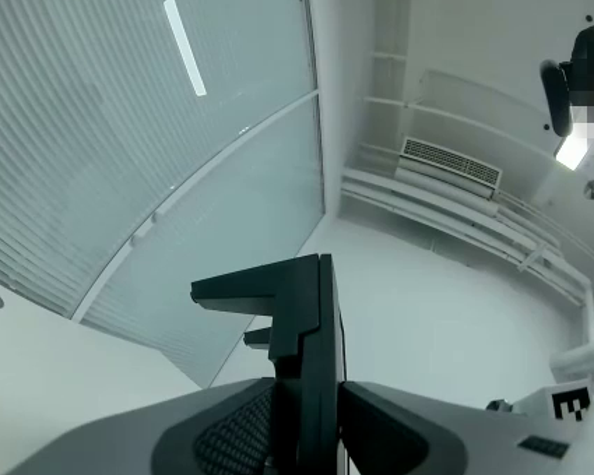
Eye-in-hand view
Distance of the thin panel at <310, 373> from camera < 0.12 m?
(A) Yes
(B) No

(A)

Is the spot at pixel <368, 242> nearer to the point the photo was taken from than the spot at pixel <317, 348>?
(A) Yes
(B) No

(B)

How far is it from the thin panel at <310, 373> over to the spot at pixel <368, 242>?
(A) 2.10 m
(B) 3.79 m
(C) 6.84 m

(A)

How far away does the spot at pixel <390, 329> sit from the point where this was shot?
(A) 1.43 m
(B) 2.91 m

(A)

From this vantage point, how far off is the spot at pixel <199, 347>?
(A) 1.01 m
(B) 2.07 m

(A)

